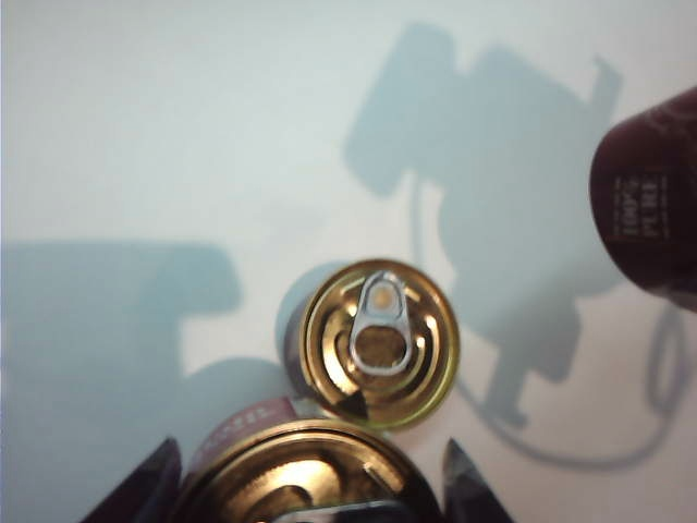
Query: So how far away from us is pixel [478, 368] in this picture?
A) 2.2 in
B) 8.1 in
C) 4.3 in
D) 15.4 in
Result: B
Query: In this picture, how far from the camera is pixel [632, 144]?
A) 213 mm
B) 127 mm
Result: B
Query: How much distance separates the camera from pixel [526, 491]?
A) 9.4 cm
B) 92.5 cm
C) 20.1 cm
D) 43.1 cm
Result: C
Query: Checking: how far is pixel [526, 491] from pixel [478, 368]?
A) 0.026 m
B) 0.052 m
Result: B
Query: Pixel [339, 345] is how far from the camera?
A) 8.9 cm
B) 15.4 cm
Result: B
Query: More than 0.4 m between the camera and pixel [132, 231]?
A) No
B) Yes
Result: A
